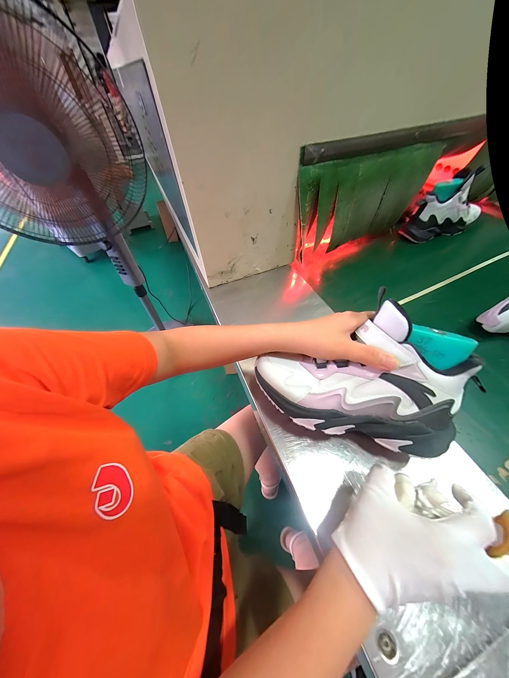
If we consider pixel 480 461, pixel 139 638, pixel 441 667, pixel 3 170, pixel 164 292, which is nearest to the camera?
pixel 139 638

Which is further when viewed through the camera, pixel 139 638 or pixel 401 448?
pixel 401 448

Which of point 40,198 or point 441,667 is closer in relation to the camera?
point 441,667

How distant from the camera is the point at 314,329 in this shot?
0.275 m

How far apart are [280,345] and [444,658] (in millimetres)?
329

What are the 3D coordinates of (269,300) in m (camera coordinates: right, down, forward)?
(0.038, -0.094, 0.535)

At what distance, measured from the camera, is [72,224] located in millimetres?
639

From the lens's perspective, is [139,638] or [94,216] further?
[94,216]

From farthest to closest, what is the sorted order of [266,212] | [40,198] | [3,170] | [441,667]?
1. [40,198]
2. [3,170]
3. [266,212]
4. [441,667]

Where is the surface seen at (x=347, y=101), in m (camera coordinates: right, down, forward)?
(0.150, -0.384, 0.351)

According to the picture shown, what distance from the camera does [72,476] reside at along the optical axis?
6.66 inches

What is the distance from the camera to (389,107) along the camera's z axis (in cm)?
42.2

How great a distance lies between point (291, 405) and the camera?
0.277 meters

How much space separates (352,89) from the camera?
0.335 metres

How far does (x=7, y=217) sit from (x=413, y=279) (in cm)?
130.7

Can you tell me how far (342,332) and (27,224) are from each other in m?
0.876

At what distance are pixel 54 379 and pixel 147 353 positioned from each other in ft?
0.319

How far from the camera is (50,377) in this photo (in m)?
0.182

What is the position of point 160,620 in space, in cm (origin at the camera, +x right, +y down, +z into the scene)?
(-7.7, 23.0, 17.8)

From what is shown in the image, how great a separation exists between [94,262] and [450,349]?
98.57 inches

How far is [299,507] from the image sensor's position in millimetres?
861

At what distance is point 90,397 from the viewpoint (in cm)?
20.8

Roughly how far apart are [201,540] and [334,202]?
656 mm
